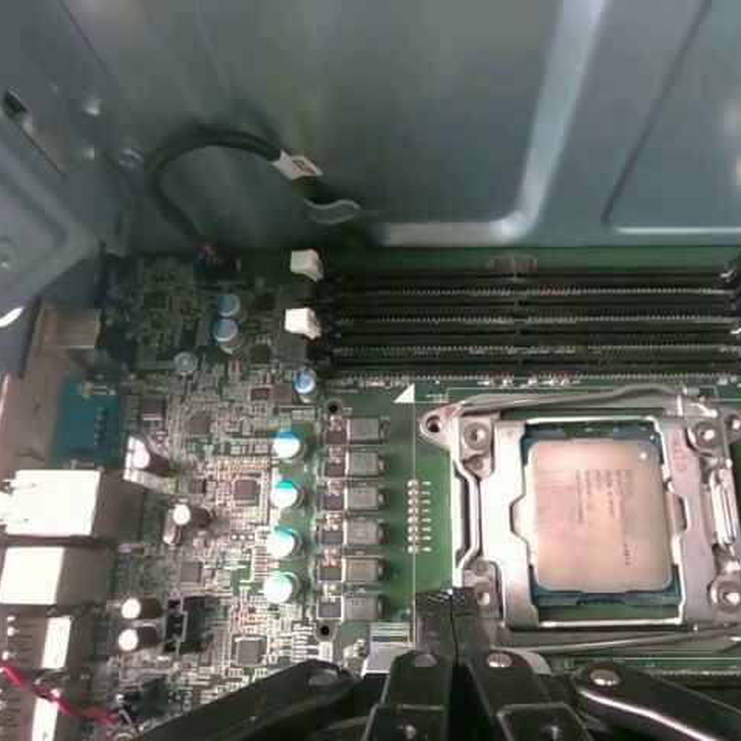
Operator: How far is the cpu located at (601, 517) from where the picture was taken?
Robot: 17.5cm from the camera.
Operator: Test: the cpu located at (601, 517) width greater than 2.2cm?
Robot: Yes.
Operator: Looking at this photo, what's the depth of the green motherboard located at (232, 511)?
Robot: It's about 18.6cm away.
